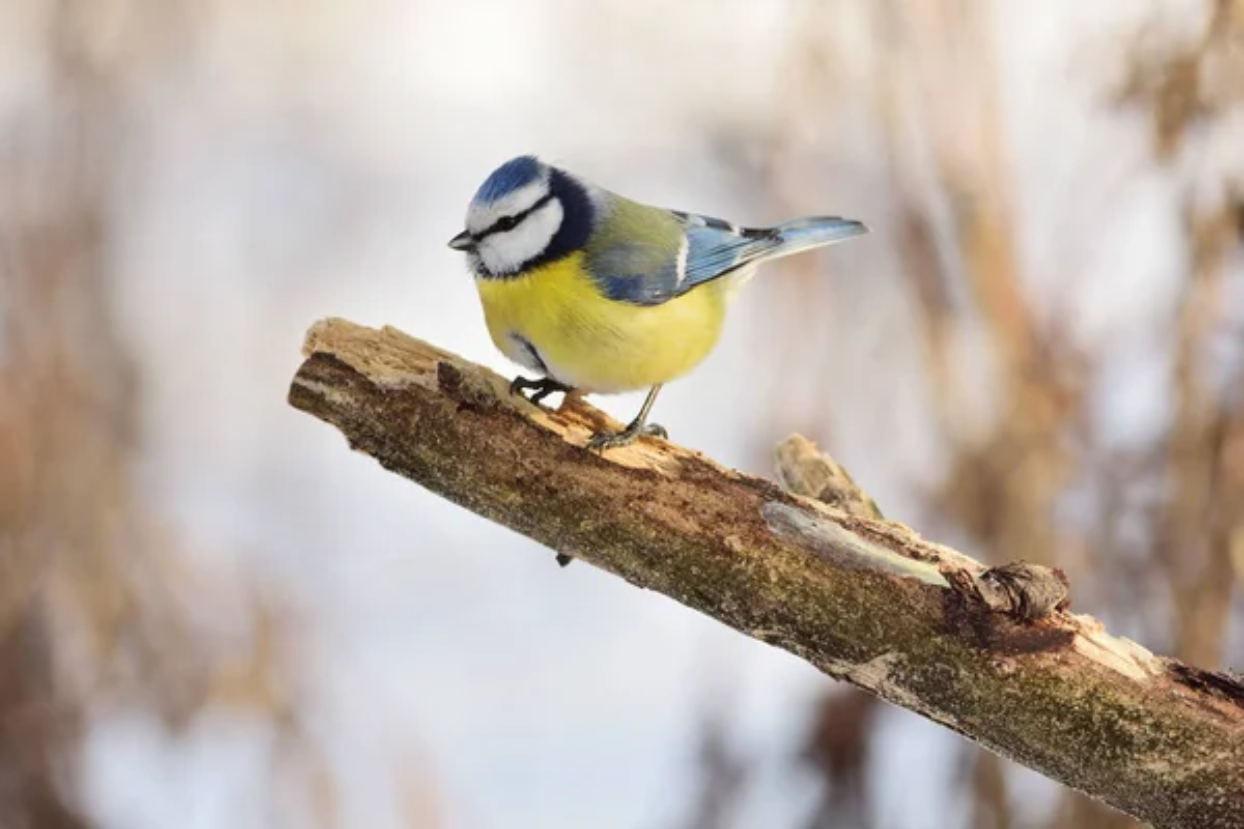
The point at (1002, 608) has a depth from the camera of 20.7 in.
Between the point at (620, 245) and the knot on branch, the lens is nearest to the knot on branch.
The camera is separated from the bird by 23.7 in.
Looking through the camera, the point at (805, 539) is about 21.4 in away.
